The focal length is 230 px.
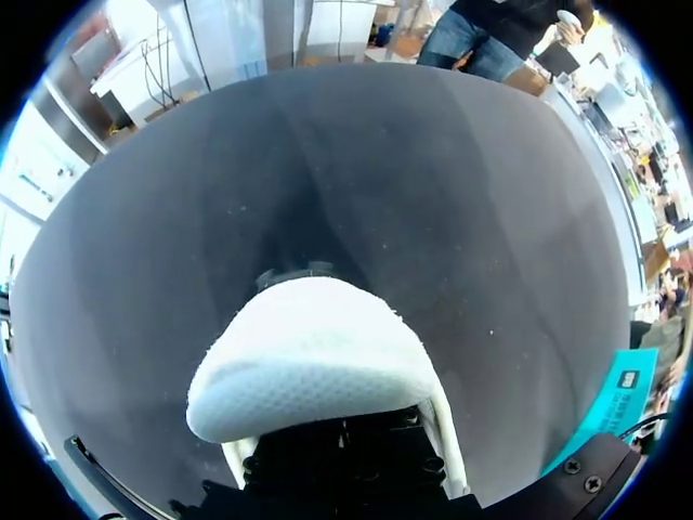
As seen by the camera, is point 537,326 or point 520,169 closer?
point 537,326

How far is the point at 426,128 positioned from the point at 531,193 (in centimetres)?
15.2

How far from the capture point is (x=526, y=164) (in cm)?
21.1

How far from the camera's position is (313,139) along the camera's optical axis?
0.17 m

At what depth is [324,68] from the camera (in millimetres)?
196

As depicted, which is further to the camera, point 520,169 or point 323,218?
point 520,169

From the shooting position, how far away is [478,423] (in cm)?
13.9

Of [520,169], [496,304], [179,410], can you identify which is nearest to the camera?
[179,410]

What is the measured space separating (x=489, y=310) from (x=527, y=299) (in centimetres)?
5.8

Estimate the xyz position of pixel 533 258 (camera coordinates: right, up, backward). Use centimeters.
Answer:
(19.5, 0.7, -17.9)

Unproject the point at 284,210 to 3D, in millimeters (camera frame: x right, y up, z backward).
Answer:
(-43, 38, -154)

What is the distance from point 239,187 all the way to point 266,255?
5.9 cm

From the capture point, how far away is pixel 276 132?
0.17 m

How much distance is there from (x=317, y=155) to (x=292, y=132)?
35mm

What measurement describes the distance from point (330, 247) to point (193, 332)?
0.11 metres

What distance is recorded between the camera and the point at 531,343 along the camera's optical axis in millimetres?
160

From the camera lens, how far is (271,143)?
16.4cm

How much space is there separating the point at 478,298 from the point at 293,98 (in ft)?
0.82

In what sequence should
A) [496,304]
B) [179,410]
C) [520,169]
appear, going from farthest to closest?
1. [520,169]
2. [496,304]
3. [179,410]

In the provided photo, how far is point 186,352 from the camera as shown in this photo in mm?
124

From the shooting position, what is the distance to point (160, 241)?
0.14 metres

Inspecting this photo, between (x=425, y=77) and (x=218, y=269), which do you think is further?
(x=425, y=77)

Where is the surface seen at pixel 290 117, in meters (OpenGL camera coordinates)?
(-0.049, 0.134, -0.173)
